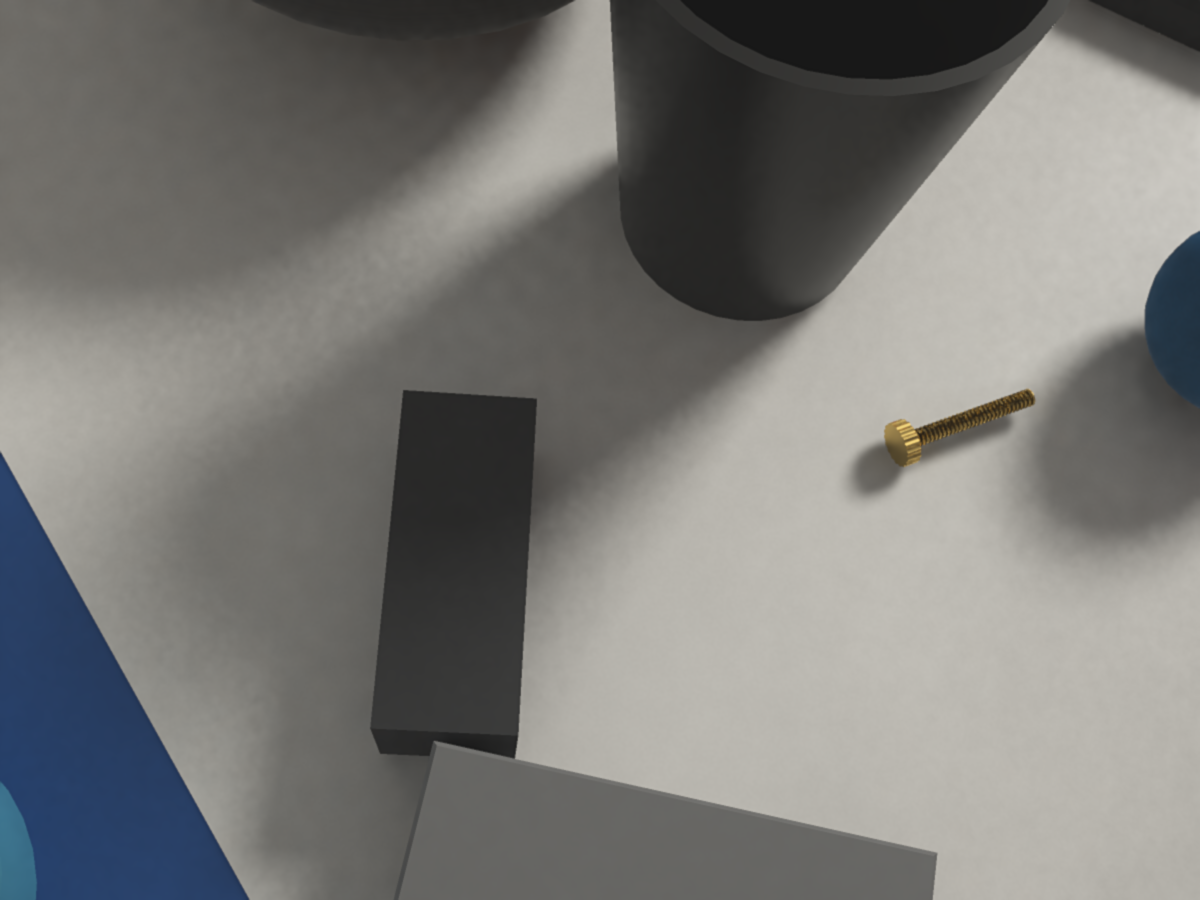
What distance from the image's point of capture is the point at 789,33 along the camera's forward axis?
0.289m

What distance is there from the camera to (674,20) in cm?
20.5

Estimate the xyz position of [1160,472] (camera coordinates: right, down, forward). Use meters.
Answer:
(0.119, 0.005, 0.289)

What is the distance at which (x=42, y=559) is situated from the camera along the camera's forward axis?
0.860ft

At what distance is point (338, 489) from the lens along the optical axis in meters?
0.272

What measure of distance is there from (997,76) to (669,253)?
8.4 centimetres

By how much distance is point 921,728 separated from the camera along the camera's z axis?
10.37 inches

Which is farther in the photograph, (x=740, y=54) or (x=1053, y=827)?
(x=1053, y=827)

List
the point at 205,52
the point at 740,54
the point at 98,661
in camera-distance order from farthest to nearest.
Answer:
the point at 205,52 > the point at 98,661 > the point at 740,54

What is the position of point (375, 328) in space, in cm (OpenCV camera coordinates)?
(-4.7, -2.6, 28.6)

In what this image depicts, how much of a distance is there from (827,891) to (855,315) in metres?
0.128

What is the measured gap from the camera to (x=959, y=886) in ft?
0.829

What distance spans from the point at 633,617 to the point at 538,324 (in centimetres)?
6.7

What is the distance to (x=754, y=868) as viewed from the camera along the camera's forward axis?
223mm

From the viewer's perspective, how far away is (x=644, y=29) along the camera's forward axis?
0.217m

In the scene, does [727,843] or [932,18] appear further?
[932,18]

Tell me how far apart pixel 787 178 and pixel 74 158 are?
0.162 metres
